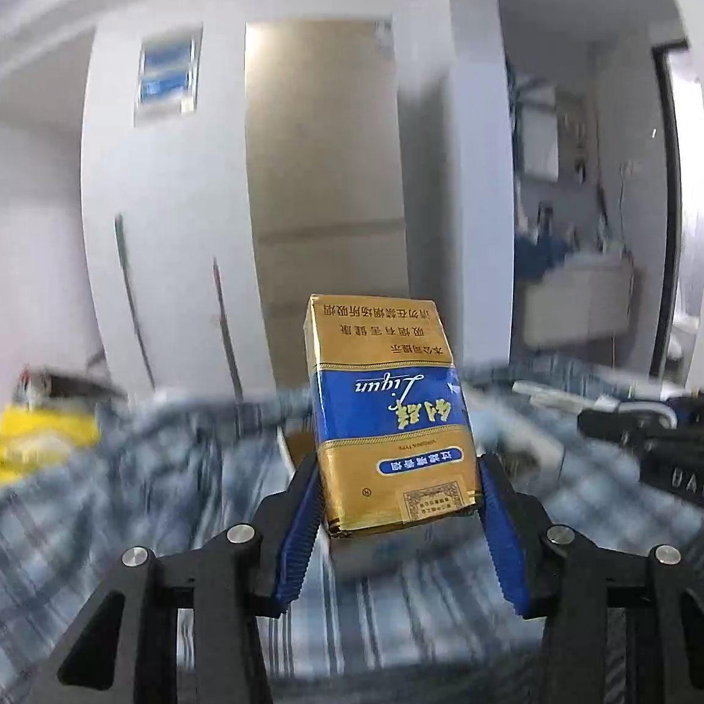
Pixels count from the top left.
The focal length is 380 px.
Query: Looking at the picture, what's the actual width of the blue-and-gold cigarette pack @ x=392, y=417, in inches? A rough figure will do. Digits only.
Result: 2
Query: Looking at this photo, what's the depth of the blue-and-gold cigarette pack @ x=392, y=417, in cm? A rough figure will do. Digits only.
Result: 12
